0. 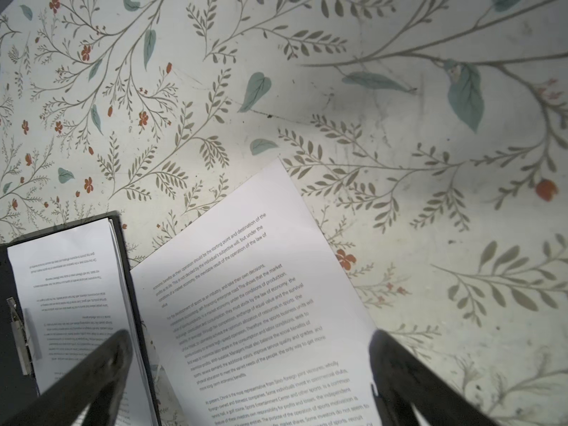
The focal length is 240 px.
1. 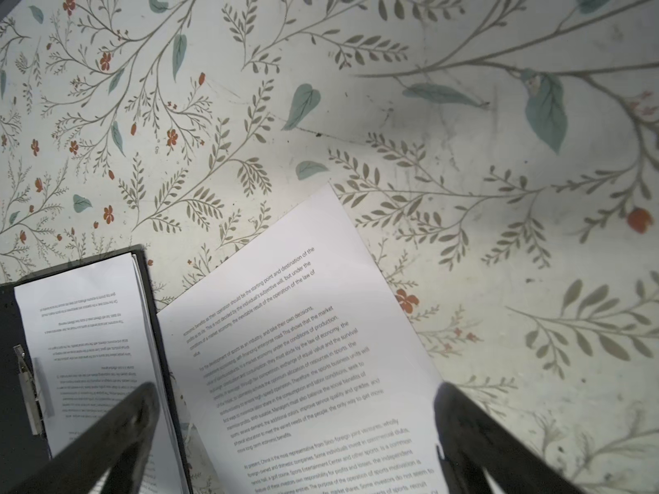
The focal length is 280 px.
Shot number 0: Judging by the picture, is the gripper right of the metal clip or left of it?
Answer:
right
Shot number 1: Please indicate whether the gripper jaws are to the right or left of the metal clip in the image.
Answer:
right
